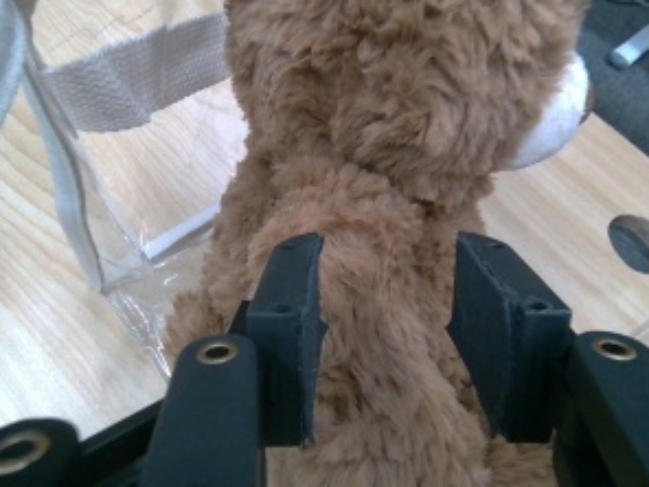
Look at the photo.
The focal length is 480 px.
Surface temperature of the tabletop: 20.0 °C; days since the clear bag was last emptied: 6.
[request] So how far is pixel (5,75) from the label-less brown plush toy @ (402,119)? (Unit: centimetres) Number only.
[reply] 8.1
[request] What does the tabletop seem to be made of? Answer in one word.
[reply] Wood
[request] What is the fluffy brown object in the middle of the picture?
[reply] It is a plush stuffed animal.
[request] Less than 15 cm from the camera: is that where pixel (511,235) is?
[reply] No.
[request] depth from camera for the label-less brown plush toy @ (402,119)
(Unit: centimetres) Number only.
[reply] 11.3
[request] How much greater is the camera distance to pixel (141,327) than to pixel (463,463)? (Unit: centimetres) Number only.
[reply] 15.5
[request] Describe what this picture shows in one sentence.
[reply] A robot gripper with dark jaws is positioned around a fluffy brown plush toy on a light wood-look table, beside a clear bag with pale straps.
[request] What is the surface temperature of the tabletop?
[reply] 20.0 °C
